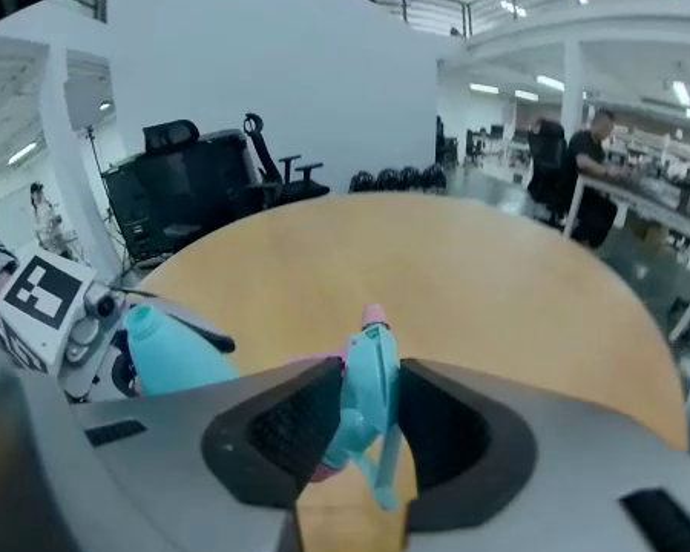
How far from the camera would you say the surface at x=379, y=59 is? Around 6.3 feet.
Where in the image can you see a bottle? x=170, y=347
